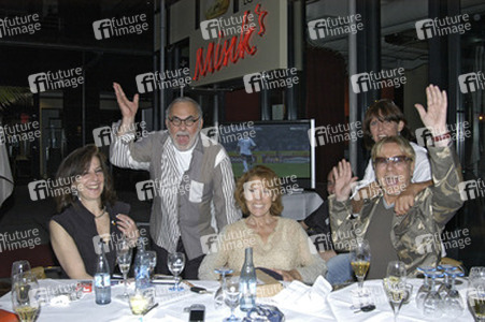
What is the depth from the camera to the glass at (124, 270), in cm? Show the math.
Edges: (123, 236), (126, 299)
Real size parallel to the image plane ≈ 23.3 cm
Apparent size = √((126 - 123)² + (299 - 236)²) = 63 px
Focal length ≈ 480 px
Distance = focal length × real size / apparent size = 480 × 23.3 / 63 = 177.5 cm
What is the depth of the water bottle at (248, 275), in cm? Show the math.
Edges: (248, 247), (248, 311)
Real size parallel to the image plane ≈ 21.7 cm
Apparent size = 311 - 247 = 64 px
Distance = focal length × real size / apparent size = 480 × 21.7 / 64 = 162.8 cm
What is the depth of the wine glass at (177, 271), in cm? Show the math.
Edges: (176, 252), (176, 291)
Real size parallel to the image plane ≈ 14.9 cm
Apparent size = 291 - 252 = 39 px
Distance = focal length × real size / apparent size = 480 × 14.9 / 39 = 183.4 cm
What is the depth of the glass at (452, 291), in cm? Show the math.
Edges: (452, 268), (453, 318)
Real size parallel to the image plane ≈ 16.1 cm
Apparent size = √((453 - 452)² + (318 - 268)²) = 50 px
Distance = focal length × real size / apparent size = 480 × 16.1 / 50 = 154.6 cm
